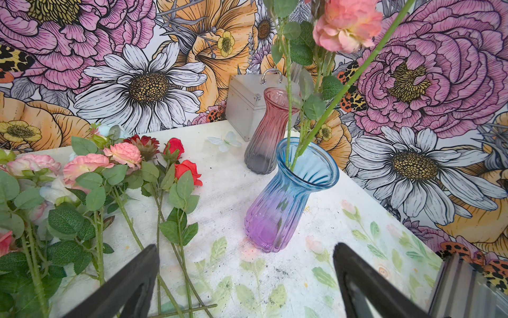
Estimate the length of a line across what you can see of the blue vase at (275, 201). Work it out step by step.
Real span ≈ 22.5 cm
Edge pixels: (248, 237), (319, 147)
Apparent span = √((319 − 248)² + (237 − 147)²) = 115 px
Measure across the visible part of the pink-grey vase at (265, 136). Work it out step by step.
Real span ≈ 22.8 cm
Edge pixels: (256, 173), (279, 88)
Apparent span = √((279 − 256)² + (173 − 88)²) = 88 px
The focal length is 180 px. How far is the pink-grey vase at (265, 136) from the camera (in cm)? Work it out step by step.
Depth = focal length × real span ÷ apparent span = 180 × 22.8 ÷ 88 = 46.6 cm
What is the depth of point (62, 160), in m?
0.42
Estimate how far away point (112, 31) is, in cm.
38.5
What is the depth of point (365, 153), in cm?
63.0
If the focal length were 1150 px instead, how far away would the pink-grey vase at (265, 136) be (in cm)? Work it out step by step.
Depth = focal length × real span ÷ apparent span = 1150 × 22.8 ÷ 88 = 298.0 cm
